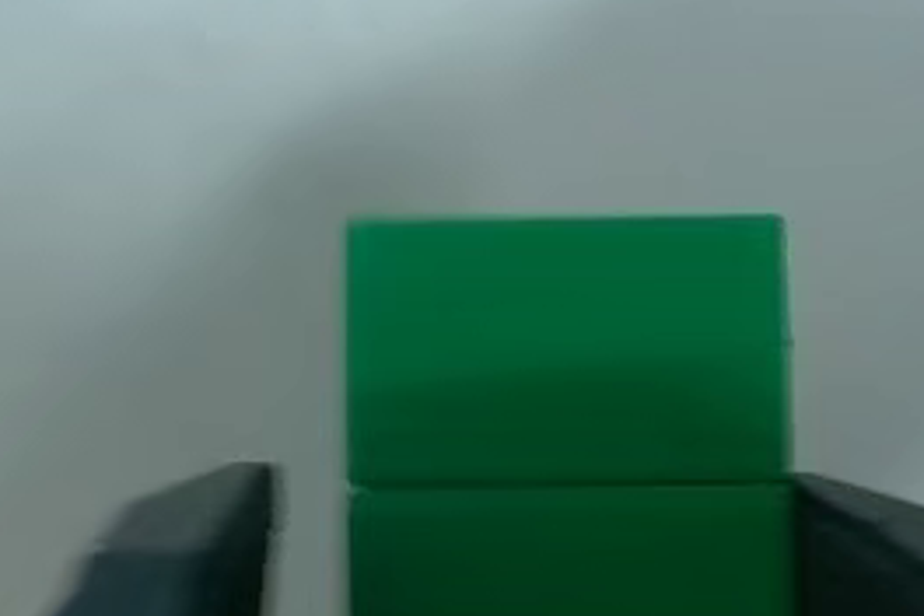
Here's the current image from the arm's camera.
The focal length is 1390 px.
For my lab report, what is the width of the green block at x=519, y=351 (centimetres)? about 1.9 centimetres
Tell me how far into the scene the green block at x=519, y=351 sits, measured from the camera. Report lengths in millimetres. about 98 millimetres
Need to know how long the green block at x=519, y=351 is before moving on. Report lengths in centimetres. about 3.1 centimetres
